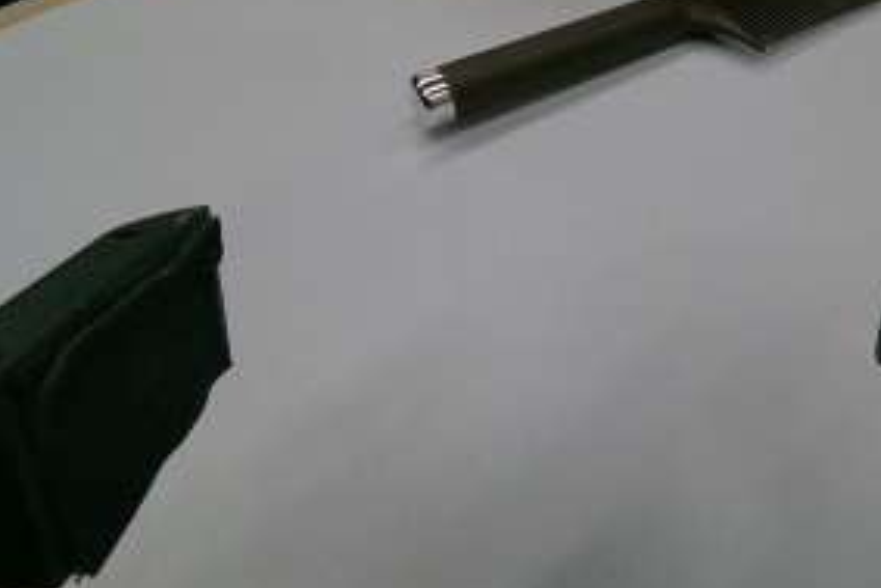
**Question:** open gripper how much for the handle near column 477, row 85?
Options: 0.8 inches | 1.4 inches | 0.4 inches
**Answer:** 0.8 inches

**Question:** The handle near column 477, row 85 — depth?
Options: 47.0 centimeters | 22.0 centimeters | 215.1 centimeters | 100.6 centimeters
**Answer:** 22.0 centimeters

